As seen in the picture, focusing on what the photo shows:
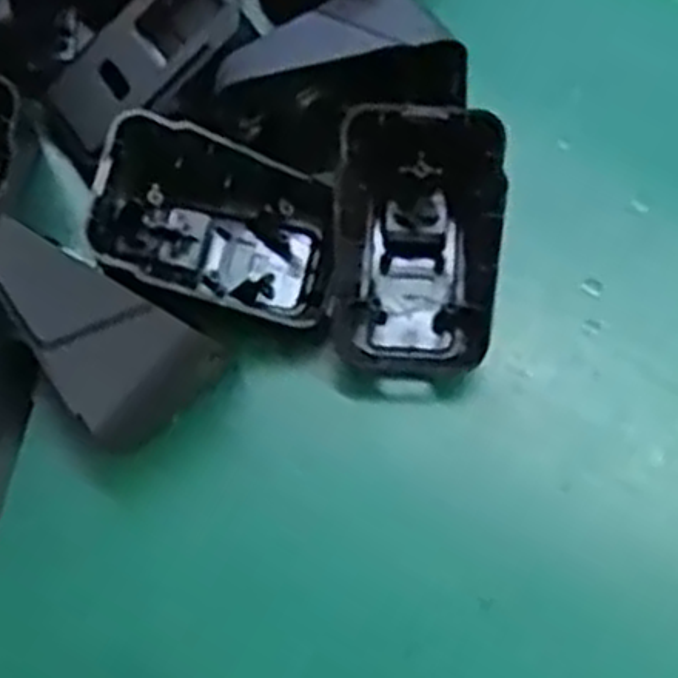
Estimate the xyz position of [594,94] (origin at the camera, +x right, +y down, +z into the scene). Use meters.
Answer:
(0.077, -0.073, 0.352)

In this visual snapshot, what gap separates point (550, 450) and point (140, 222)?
131mm

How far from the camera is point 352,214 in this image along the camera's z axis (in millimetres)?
312

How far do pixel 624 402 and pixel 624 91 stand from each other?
0.099 m

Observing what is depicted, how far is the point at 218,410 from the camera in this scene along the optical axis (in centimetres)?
32.4

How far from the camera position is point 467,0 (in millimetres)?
358

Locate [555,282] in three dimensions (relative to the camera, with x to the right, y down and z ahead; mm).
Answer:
(62, -16, 331)

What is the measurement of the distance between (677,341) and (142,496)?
0.516 ft

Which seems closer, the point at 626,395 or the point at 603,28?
the point at 626,395

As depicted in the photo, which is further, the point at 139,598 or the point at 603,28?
the point at 603,28

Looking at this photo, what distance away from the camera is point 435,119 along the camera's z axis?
0.999 feet

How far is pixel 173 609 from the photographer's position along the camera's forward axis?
316mm

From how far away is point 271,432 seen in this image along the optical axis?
32.5cm

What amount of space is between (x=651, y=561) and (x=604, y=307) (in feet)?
0.239

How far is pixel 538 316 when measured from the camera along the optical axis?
1.081ft

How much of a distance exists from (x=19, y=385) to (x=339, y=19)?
13.3 cm

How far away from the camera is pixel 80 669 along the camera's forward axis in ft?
1.016

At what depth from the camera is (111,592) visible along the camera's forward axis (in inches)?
12.38

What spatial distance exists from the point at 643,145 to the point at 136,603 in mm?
199

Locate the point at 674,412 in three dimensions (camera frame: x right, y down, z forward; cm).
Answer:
(9.3, 2.0, 31.9)
